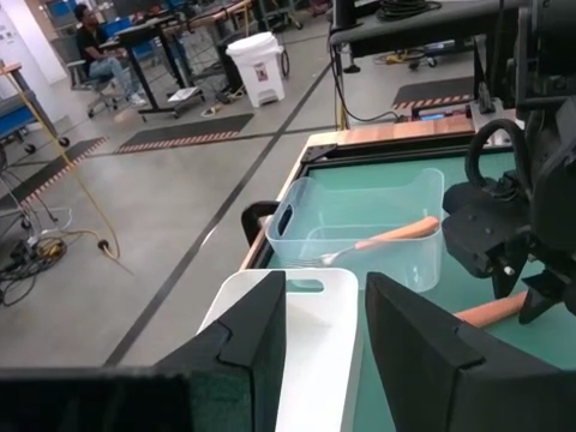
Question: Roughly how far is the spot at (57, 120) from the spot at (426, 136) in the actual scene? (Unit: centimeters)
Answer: 525.8 centimeters

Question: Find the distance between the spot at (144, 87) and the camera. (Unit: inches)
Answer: 162.3 inches

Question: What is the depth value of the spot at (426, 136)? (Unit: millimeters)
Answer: 670 millimeters

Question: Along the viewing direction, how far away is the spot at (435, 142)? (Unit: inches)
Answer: 25.8 inches

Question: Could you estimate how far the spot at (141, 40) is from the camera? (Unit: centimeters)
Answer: 383.5 centimeters

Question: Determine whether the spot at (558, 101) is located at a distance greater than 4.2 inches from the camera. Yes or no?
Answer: yes

